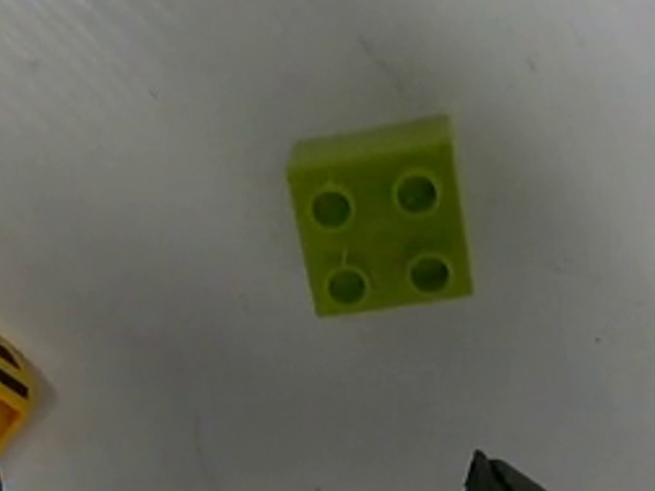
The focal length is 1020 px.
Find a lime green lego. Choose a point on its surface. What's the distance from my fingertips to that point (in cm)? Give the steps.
Where the fingertips would meet: pixel (230, 477), depth ≈ 14.9 cm
Lime green lego: pixel (372, 193), depth ≈ 19.1 cm
Ahead = object depth - fingertip depth = 19.1 - 14.9 = 4.2 cm
Right of the fingertips ≈ 2.5 cm
Down from the fingertips ≈ -4.8 cm
Total distance = √(ahead² + right² + down²) = √(4.2² + 2.5² + (-4.8)²) = 6.9 cm
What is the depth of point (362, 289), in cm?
19.9
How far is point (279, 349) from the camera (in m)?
0.229
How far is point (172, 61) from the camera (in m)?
0.202
